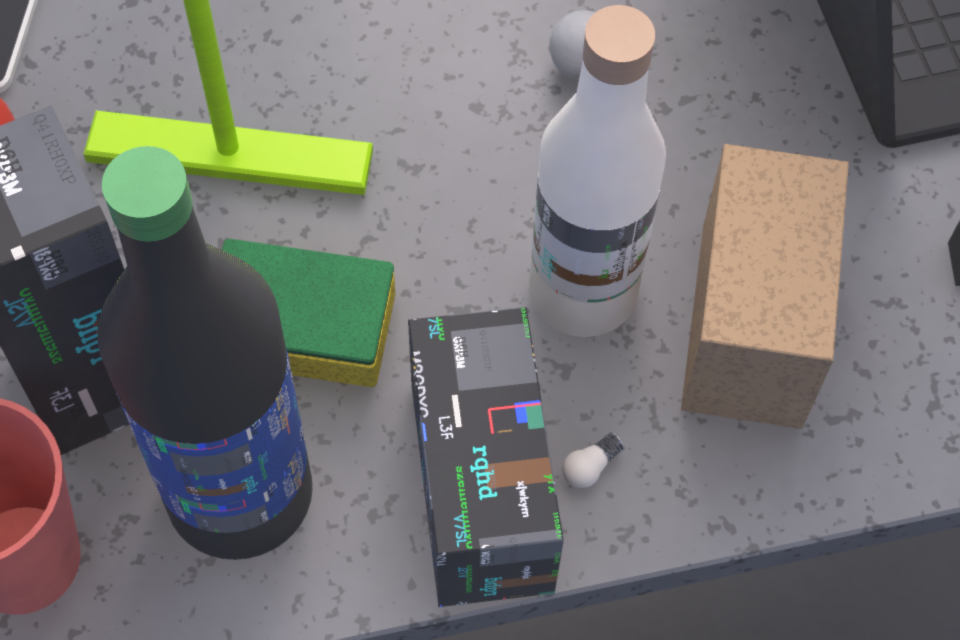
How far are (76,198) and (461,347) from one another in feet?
0.661

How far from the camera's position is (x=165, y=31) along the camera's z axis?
1.007 meters

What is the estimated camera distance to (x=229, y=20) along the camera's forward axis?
101.1cm

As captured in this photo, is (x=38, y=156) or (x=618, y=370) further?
(x=618, y=370)

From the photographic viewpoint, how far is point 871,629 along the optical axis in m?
1.706

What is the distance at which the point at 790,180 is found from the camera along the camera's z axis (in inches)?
34.11

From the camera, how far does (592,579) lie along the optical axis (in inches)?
33.71

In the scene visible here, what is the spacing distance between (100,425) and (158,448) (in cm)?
14.6

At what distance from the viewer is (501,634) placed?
5.573ft

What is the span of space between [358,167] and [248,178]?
6.3 cm

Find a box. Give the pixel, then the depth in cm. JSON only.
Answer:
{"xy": [55, 281], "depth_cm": 74.5}

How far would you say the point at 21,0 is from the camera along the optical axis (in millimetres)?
1006

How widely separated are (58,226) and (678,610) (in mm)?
1111

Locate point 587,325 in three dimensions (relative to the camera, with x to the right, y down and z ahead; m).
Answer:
(0.057, 0.003, 0.906)

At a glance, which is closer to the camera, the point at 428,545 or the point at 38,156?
the point at 38,156

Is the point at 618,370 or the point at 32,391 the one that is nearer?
the point at 32,391

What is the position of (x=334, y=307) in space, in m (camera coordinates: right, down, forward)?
(-0.076, -0.007, 0.886)

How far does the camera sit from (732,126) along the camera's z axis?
0.982 m
